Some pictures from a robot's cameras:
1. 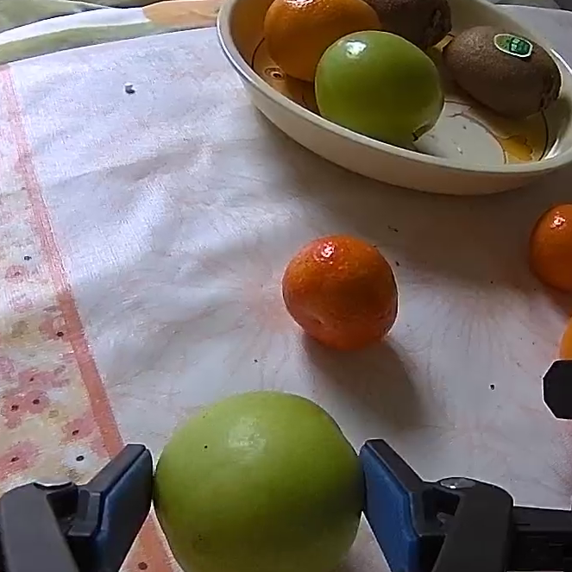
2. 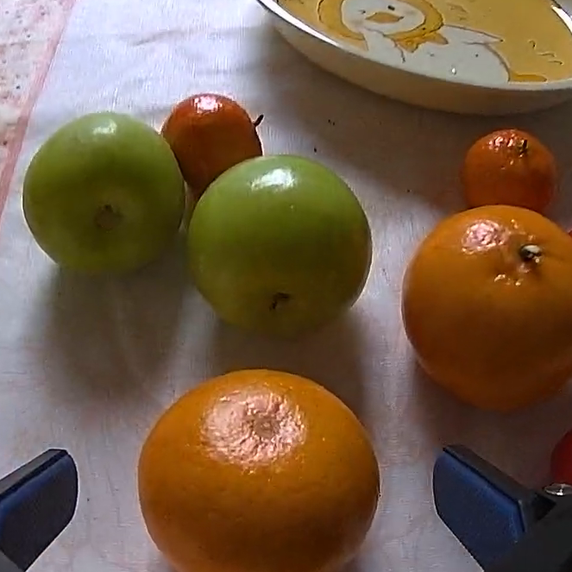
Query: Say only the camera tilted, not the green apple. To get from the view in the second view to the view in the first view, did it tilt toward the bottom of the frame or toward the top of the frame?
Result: toward the top of the frame
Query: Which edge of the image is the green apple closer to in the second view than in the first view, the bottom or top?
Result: top
